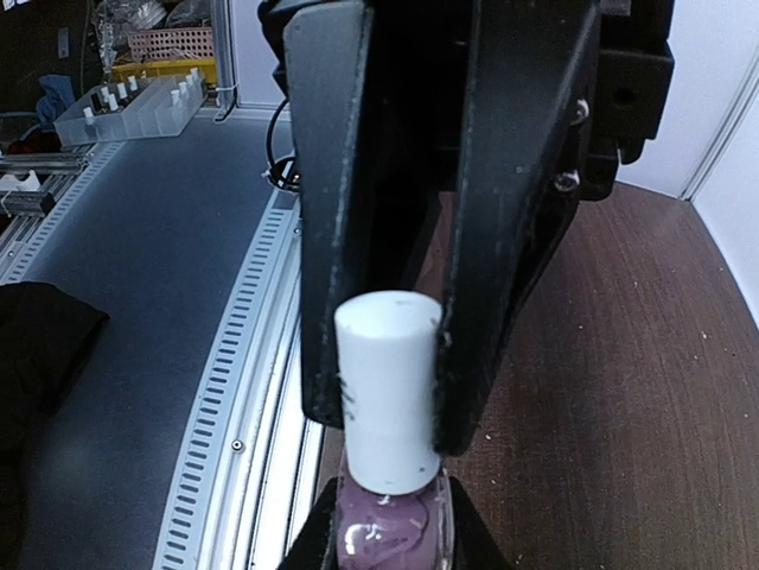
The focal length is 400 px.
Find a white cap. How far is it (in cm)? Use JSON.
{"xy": [386, 329], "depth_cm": 5.2}
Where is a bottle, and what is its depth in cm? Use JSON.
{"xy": [394, 510], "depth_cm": 6.0}
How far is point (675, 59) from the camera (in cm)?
53.6
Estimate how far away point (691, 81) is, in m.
0.558
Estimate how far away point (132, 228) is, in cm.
47.8
